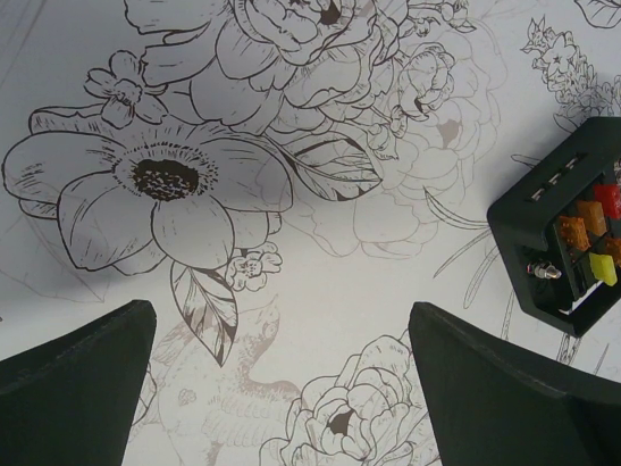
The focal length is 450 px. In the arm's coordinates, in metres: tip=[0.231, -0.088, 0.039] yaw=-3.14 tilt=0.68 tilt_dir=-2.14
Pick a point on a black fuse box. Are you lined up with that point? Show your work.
Black fuse box: at (568, 225)
Where the gripper would land if lowered straight down: (232, 274)
Gap right in the picture ~ 0.160 m
Gap up in the picture ~ 0.011 m
Picture right, in the arm's axes = (cos(yaw), sin(yaw)) = (cos(-3.14), sin(-3.14)) = (-1.000, -0.002)
Picture up, in the arm's axes = (-sin(yaw), cos(yaw)) = (0.002, -1.000)
Move = gap right * picture right + gap up * picture up = 0.160 * (-1.000, -0.002) + 0.011 * (0.002, -1.000) = (-0.160, -0.011) m
Goal = tip + move = (0.231, -0.088) + (-0.160, -0.011) = (0.071, -0.099) m
Distance to move = sqrt((-0.160)**2 + (-0.011)**2) = 0.160 m
Lined up (within 0.02 m)? 0.160 >= 0.02, so no
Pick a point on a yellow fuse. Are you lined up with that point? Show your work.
Yellow fuse: at (603, 265)
Where the gripper would land if lowered straight down: (232, 274)
Gap right in the picture ~ 0.192 m
Gap up in the picture ~ -0.013 m, ignoring height (the point only appears above the landing spot because of the viewpoint)
Picture right, in the arm's axes = (cos(yaw), sin(yaw)) = (cos(-3.14), sin(-3.14)) = (-1.000, -0.002)
Picture up, in the arm's axes = (-sin(yaw), cos(yaw)) = (0.002, -1.000)
Move = gap right * picture right + gap up * picture up = 0.192 * (-1.000, -0.002) + (-0.013) * (0.002, -1.000) = (-0.192, 0.013) m
Goal = tip + move = (0.231, -0.088) + (-0.192, 0.013) = (0.039, -0.075) m
Distance to move = sqrt((-0.192)**2 + 0.013**2) = 0.192 m
Lined up (within 0.02 m)? 0.192 >= 0.02, so no
